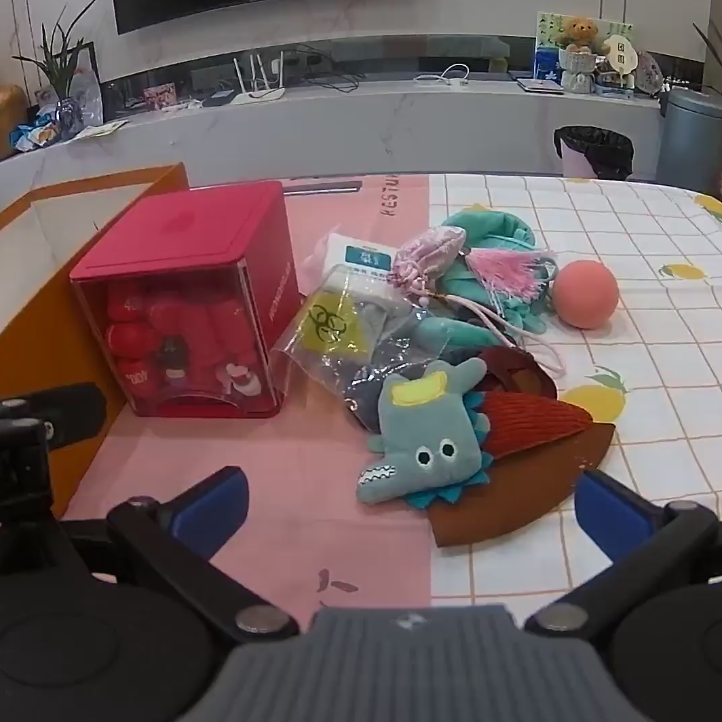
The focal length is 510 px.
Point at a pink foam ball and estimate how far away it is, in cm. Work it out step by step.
Position in the image: (585, 290)
Endpoints: (585, 259), (585, 328)
Span in pixels = 328 - 259 = 69 px
True span ~ 5.4 cm
Depth = focal length * true span / span in pixels = 510 * 5.4 / 69 = 39.9 cm
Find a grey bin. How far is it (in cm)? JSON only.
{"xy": [694, 118], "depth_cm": 136.9}
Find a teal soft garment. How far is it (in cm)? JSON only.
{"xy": [487, 229], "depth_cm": 44.3}
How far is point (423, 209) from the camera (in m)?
0.554
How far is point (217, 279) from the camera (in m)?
0.268
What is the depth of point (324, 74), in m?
1.748
